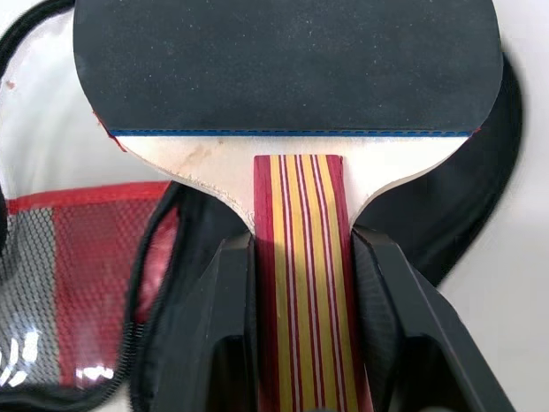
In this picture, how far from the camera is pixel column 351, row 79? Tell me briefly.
Looks like 4 inches.

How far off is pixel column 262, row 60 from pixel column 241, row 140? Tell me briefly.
Around 1 inch.

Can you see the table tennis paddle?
Yes.

